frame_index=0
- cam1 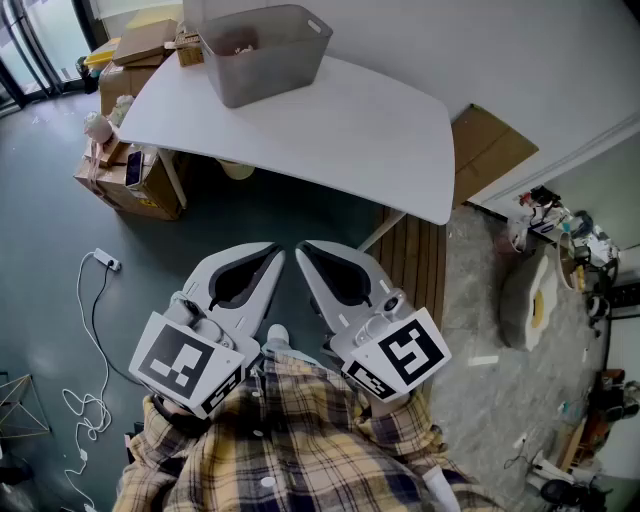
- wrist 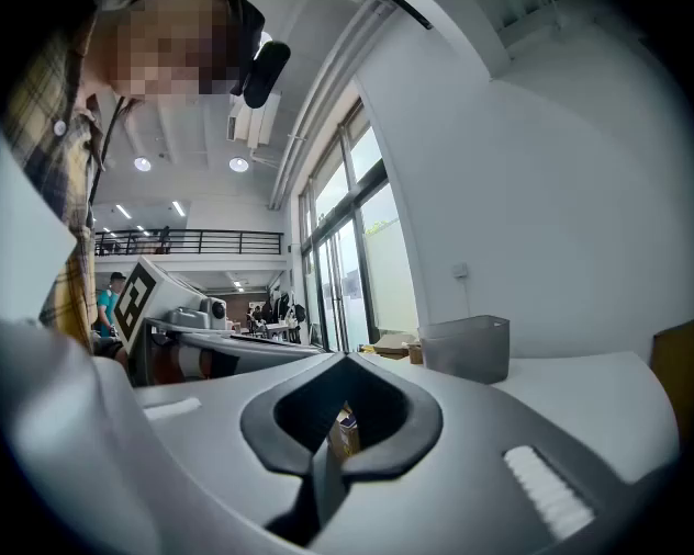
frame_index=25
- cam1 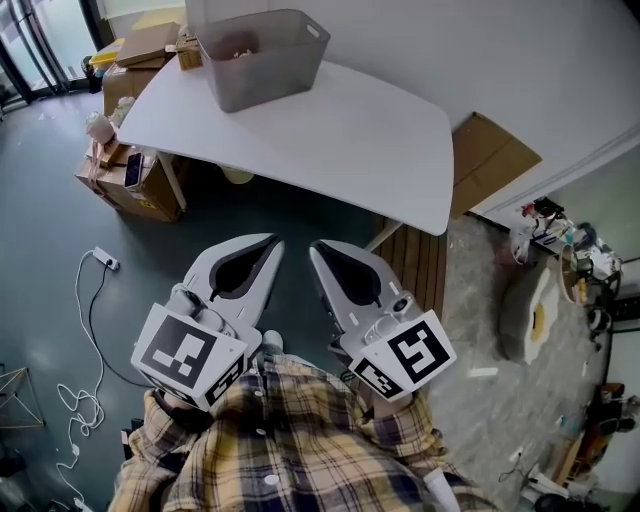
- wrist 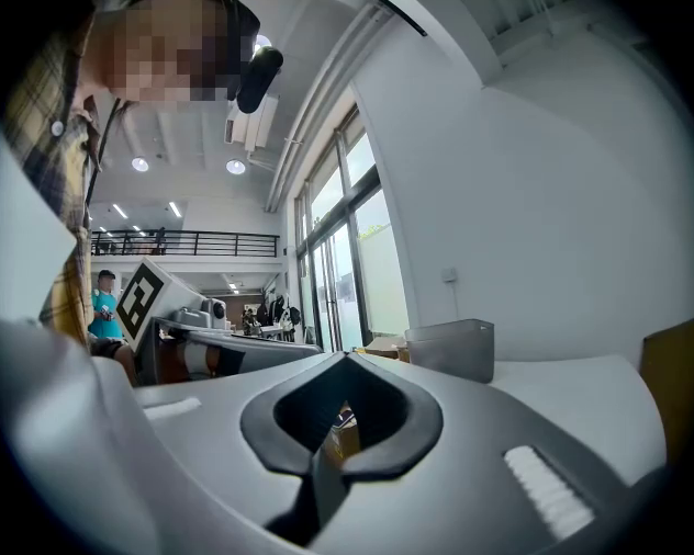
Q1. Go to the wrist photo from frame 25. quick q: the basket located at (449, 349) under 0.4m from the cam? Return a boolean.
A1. false

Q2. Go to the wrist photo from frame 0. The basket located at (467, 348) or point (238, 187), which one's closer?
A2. The basket located at (467, 348) is in front.

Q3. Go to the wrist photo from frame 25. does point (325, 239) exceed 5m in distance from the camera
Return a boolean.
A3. false

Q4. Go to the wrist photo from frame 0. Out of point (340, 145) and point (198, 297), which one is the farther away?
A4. Point (340, 145), by depth.

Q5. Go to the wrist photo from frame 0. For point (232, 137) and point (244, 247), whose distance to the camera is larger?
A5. Point (244, 247), I'd say.

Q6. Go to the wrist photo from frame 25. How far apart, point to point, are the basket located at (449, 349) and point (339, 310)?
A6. It's about 2.34m.

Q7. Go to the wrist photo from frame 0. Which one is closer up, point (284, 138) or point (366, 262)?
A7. Going with point (366, 262).

